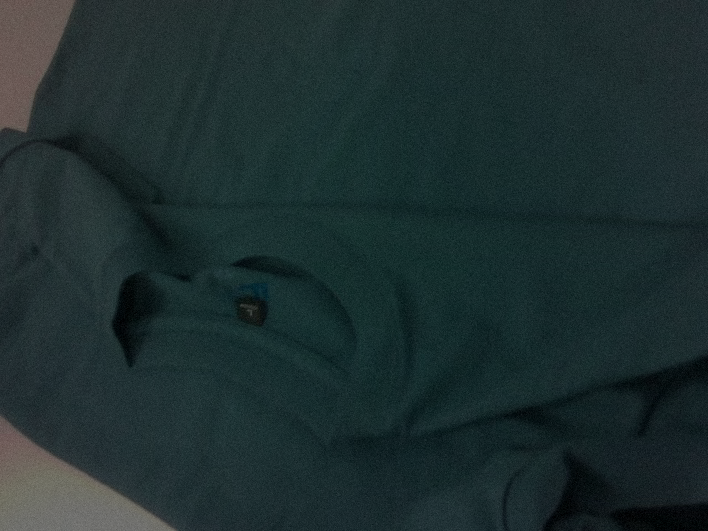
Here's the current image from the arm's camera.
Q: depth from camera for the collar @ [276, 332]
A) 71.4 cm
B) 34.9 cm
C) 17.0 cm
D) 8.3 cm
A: B)
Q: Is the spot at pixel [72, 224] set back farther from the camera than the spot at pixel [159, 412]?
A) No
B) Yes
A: B)
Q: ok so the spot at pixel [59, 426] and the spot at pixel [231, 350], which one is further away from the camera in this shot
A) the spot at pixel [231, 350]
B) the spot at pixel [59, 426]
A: B)
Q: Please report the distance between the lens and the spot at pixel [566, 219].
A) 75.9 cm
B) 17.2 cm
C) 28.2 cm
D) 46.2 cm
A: C)
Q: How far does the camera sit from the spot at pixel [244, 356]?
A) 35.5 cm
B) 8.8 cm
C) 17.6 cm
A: A)
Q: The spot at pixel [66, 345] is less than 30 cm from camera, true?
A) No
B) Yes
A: A)
